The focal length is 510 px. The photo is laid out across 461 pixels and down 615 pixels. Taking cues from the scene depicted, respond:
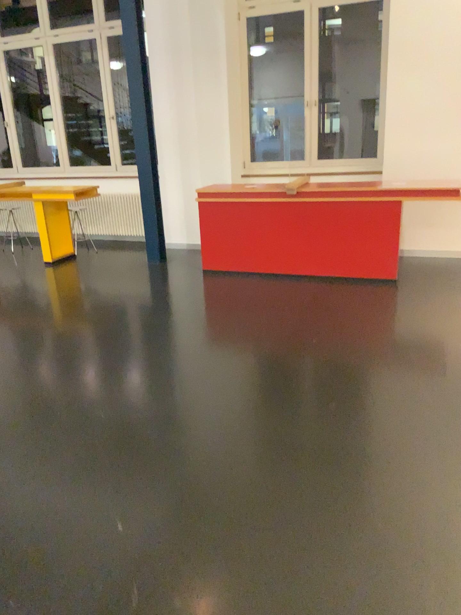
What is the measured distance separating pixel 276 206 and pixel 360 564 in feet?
12.1

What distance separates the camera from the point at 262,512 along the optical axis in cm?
203

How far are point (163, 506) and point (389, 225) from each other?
3.50 metres

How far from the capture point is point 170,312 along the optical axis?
4.29 meters

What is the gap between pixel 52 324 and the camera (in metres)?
4.15

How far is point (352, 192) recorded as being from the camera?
472cm

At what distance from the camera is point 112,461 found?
7.84 feet

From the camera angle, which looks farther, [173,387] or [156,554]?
[173,387]

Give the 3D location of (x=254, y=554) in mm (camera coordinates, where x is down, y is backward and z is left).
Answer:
(906, -1818, -89)

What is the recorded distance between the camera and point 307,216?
4945mm

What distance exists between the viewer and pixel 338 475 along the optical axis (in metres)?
2.21

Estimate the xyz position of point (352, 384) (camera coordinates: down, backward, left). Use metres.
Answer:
(0.49, -2.99, -0.72)

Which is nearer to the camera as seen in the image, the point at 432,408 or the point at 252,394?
the point at 432,408

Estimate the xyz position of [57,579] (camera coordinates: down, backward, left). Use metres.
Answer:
(0.96, -1.77, 0.60)

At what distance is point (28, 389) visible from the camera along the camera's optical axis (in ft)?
10.2

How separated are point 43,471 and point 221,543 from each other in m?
0.96

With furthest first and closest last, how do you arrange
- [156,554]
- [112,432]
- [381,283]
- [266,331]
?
[381,283]
[266,331]
[112,432]
[156,554]

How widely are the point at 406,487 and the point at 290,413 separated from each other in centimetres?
74

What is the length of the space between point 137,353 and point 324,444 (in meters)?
1.60

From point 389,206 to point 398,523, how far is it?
3307 mm

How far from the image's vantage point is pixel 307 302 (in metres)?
4.38

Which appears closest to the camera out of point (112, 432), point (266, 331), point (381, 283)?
point (112, 432)

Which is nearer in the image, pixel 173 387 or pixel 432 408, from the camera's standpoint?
pixel 432 408
